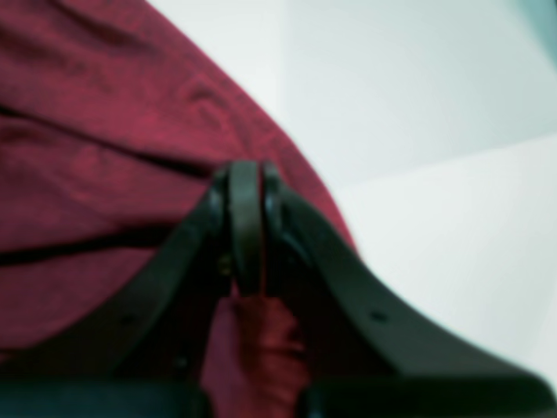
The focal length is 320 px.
Which one is less deep in the scene, the point at (509, 54) or the point at (131, 162)?
the point at (131, 162)
Taking 20 cm as the threshold, is the t-shirt near (29, 173) beyond it from the camera?
no
How much more distant from the viewpoint is the point at (528, 153) than the point at (367, 201)? Round it.
3 cm
